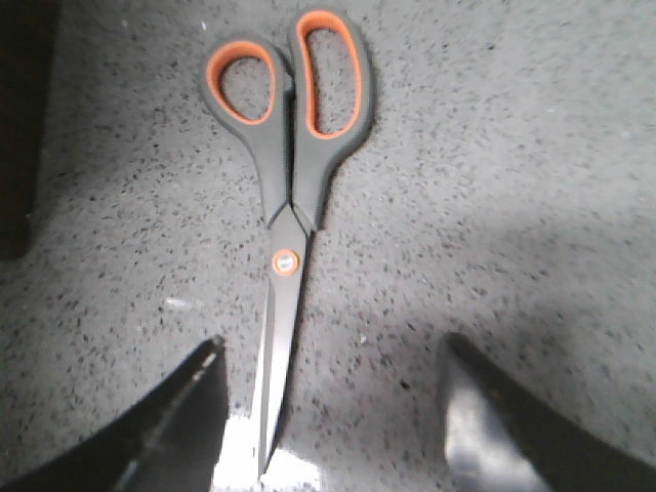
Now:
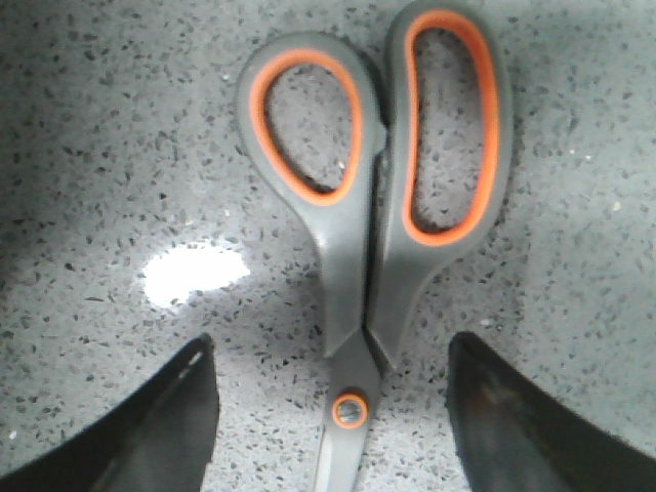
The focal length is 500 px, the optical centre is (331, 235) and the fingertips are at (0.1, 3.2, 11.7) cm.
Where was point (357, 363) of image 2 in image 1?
[287, 226]
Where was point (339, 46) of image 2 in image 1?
[259, 38]
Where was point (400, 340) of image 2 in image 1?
[316, 207]
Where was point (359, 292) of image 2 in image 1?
[283, 178]
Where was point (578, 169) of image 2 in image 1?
[424, 92]
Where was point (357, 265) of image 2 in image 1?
[280, 160]
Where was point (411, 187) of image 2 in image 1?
[312, 108]
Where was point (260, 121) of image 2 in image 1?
[215, 86]
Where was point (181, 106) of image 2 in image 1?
[168, 92]
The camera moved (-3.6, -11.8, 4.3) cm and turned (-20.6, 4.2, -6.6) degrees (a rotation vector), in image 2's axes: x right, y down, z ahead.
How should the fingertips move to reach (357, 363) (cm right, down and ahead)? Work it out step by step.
In image 1: (287, 226)
Lens distortion: small
Corrected for the turn = (287, 226) rotated by (20.6, -4.2, 6.6) degrees = (257, 28)
Disparity in y = 28 - 363 = -335 px
Pixels from centre = 28 - 235 = -207 px
Depth = (focal length · move down - pixels from centre · move ahead) / disparity = (500 · (-11.8) - (-207) · 4.3) / (-335) = (-5900 - (-890.1)) / (-335) = -5009.9 / (-335) = 15.0 cm
Right of the camera = (x - centre x) · depth / focal length = (357 - 331) · 15.0 / 500 = 0.8 cm
Down from the camera = (y - centre y) · depth / focal length = (363 - 235) · 15.0 / 500 = 3.8 cm
Offset = (right, down, depth) - fingertips = (0.8, 3.8, 15.0) - (0.1, 3.2, 11.7) = (0.7, 0.6, 3.3) cm
Would closing now pinch that exact spot? no
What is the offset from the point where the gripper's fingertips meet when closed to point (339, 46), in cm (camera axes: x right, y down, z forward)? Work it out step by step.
In image 1: (259, 38)
Lens distortion: small
Corrected for the turn = (259, 38) rotated by (20.6, -4.2, 6.6) degrees = (239, -234)
Disparity in y = -234 - 46 = -280 px
Pixels from centre = -234 - 235 = -469 px
Depth = (focal length · move down - pixels from centre · move ahead) / disparity = (500 · (-11.8) - (-469) · 4.3) / (-280) = (-5900 - (-2016.7)) / (-280) = -3883.3 / (-280) = 13.9 cm
Right of the camera = (x - centre x) · depth / focal length = (339 - 331) · 13.9 / 500 = 0.2 cm
Down from the camera = (y - centre y) · depth / focal length = (46 - 235) · 13.9 / 500 = -5.3 cm
Offset = (right, down, depth) - fingertips = (0.2, -5.3, 13.9) - (0.1, 3.2, 11.7) = (0.1, -8.5, 2.2) cm
Would closing now pinch that exact spot? no
